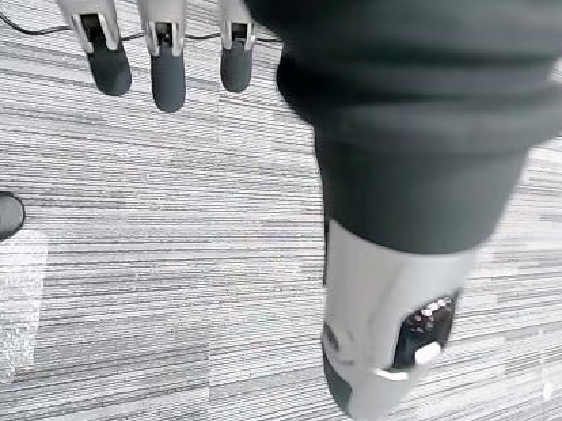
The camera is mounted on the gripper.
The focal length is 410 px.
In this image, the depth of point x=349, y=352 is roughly 9.1 centimetres.
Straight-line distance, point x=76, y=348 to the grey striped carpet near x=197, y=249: 22.0 centimetres.
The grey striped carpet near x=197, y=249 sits 65.9 centimetres from the camera.
